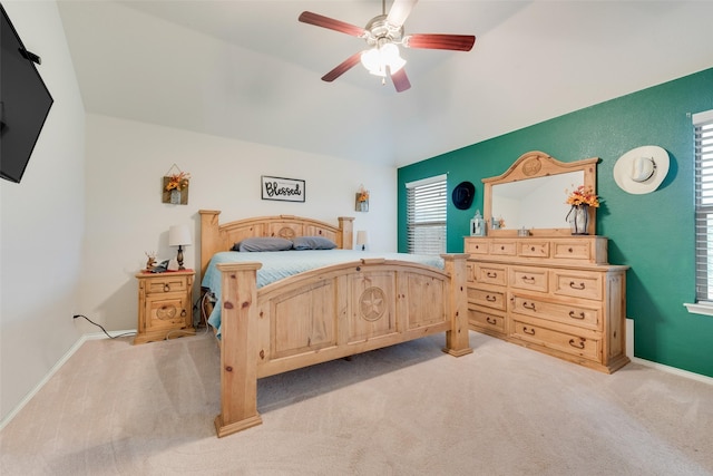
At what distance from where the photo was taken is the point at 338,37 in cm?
292

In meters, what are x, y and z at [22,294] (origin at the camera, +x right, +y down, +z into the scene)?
(-2.19, 0.37, 1.94)

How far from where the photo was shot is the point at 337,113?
4215 mm

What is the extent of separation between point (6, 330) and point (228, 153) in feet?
9.54

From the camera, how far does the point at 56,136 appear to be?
8.03ft

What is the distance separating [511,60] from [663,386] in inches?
122

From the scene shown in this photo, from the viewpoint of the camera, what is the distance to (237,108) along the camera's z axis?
374 cm

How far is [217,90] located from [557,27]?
3.50m

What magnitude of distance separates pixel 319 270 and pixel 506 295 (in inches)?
89.3

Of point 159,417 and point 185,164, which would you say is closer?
point 159,417

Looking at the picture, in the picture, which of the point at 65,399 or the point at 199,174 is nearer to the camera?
the point at 65,399

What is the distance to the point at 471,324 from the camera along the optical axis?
3621 millimetres

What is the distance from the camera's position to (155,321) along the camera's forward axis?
10.4 ft

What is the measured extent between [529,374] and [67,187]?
436 cm

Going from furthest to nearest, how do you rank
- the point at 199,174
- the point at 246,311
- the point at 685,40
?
1. the point at 199,174
2. the point at 685,40
3. the point at 246,311

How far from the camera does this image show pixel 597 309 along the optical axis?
2541 millimetres

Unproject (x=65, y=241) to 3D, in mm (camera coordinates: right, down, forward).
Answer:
(-2627, 30, 2658)

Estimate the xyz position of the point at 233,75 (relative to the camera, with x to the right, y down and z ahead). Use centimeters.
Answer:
(-140, -184, 334)

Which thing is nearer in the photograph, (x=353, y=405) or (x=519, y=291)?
(x=353, y=405)

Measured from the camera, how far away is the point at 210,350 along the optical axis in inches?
114

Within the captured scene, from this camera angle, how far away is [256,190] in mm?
4273

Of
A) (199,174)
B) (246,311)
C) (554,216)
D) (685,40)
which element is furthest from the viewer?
(199,174)

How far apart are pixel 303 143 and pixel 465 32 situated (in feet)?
8.38
